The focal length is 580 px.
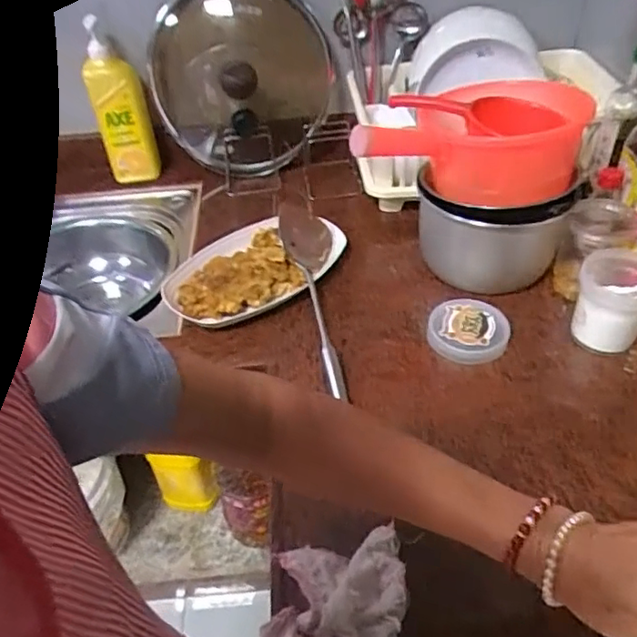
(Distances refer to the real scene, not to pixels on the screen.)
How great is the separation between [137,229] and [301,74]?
395mm

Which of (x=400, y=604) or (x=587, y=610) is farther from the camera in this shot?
(x=400, y=604)

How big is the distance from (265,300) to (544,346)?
0.38 metres

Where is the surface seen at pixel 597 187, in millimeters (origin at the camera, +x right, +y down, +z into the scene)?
(401, -189, 838)

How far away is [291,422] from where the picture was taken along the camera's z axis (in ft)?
1.25

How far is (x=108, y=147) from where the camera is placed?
1.02 m

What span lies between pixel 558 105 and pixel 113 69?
2.241 feet

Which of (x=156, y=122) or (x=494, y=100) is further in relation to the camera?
(x=156, y=122)

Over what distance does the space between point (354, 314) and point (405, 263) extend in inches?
5.85

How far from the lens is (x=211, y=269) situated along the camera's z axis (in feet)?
2.77

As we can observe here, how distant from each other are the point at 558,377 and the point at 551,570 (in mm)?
474

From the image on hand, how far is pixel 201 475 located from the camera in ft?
4.15

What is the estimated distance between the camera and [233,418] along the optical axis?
383 millimetres

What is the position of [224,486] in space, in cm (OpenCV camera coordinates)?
(-18.8, 33.5, 115.8)

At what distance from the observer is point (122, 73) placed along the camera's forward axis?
3.149ft

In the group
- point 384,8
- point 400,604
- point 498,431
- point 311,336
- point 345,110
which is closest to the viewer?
point 400,604

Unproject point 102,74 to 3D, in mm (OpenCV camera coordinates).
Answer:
(-347, -392, 934)

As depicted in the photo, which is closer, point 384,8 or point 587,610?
point 587,610

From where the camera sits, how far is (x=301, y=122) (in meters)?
1.03

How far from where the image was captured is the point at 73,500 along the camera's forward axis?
27.8 cm

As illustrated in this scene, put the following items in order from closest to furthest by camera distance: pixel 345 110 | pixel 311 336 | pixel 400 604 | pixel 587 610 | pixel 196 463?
pixel 587 610, pixel 400 604, pixel 311 336, pixel 345 110, pixel 196 463

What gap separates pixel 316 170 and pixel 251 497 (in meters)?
0.65

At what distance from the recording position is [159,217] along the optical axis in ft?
3.37
